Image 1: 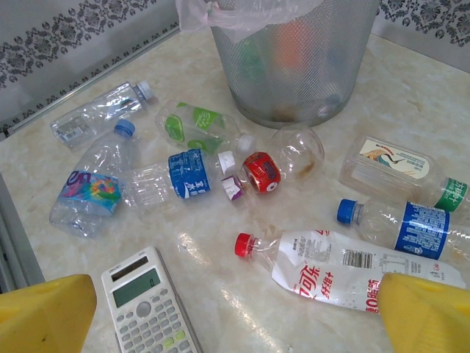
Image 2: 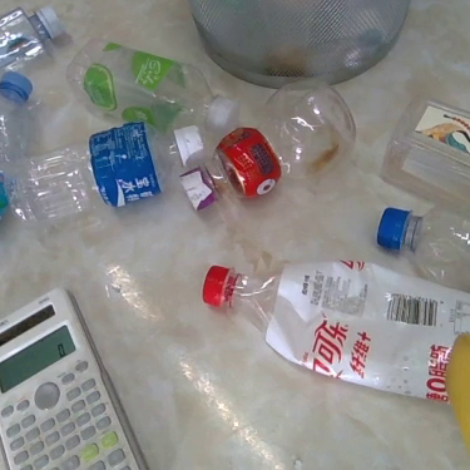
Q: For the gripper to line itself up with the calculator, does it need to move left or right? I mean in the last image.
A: left
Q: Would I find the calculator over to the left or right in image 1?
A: left
